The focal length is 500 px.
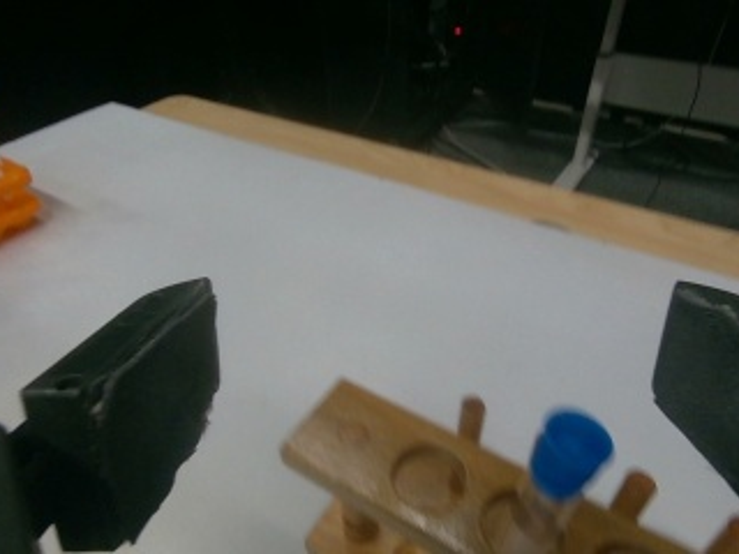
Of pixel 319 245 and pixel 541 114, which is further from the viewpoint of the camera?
pixel 541 114

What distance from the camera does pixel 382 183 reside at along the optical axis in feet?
1.50

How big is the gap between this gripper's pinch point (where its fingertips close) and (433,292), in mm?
233

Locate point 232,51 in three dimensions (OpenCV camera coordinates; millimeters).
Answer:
(-428, -706, 1579)

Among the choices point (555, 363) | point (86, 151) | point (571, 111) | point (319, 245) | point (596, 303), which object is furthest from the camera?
point (571, 111)

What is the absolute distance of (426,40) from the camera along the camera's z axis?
1.86 metres

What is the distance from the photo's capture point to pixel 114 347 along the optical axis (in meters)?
0.07

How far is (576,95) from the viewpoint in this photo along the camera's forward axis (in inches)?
78.35

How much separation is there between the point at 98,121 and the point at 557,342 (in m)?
0.56

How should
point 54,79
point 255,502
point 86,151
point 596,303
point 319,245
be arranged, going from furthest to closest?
point 54,79 > point 86,151 > point 319,245 > point 596,303 > point 255,502

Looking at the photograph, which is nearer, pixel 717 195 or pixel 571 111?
pixel 717 195

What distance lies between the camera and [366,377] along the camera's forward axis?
0.951ft

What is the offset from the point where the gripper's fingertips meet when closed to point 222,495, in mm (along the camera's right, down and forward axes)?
(-82, 97, 128)

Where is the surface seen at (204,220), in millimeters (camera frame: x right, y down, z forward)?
(-137, -47, 423)

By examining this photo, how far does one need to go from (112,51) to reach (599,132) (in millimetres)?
1656

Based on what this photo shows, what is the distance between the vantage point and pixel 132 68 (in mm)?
1359

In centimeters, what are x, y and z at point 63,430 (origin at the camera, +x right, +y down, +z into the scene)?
(-3.5, 1.8, 5.9)

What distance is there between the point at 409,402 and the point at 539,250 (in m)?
0.17

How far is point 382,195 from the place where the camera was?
441mm

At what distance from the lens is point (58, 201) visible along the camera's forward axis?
456 mm

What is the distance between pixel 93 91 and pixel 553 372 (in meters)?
1.38

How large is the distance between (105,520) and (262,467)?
7.80 inches

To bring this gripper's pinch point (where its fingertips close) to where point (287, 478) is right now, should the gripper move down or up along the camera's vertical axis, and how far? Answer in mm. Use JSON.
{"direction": "down", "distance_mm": 92}

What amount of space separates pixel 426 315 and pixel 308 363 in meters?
0.08

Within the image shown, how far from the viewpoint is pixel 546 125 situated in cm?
198.8

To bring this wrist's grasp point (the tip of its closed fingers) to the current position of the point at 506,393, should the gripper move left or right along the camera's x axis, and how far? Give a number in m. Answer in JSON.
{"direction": "right", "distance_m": 0.064}
